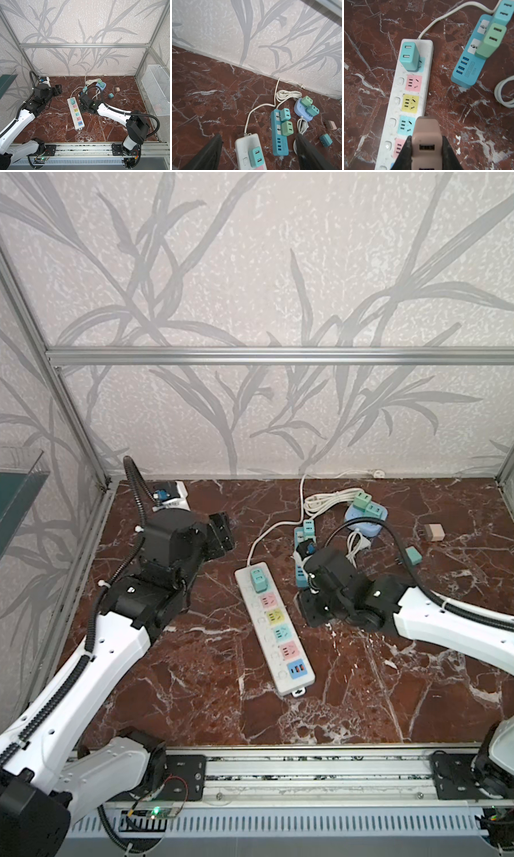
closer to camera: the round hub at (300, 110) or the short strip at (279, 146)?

The short strip.

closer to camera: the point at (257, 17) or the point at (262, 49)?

The point at (257, 17).

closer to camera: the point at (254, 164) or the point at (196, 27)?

The point at (254, 164).

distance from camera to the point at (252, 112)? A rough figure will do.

~0.42 m.

